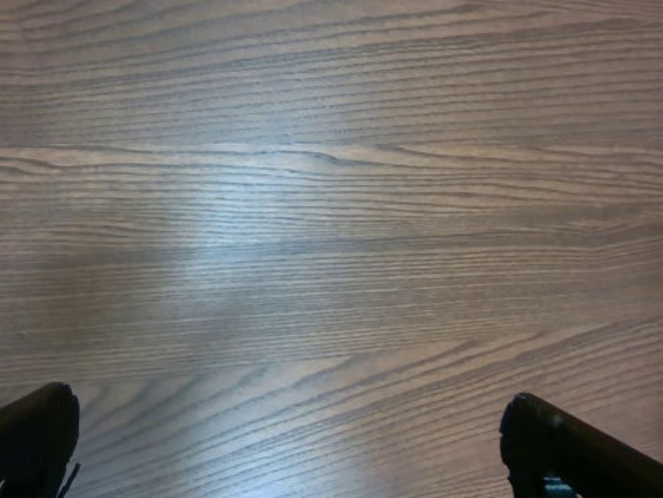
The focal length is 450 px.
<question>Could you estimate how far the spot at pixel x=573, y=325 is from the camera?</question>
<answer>~16.9 inches</answer>
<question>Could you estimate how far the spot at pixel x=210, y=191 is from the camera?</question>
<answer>~12.4 inches</answer>
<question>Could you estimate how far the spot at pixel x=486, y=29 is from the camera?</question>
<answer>~15.5 inches</answer>
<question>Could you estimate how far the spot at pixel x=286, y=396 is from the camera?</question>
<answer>~13.3 inches</answer>
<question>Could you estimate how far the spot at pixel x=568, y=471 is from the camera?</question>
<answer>~3.1 inches</answer>
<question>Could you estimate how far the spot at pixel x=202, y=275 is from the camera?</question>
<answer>~12.4 inches</answer>
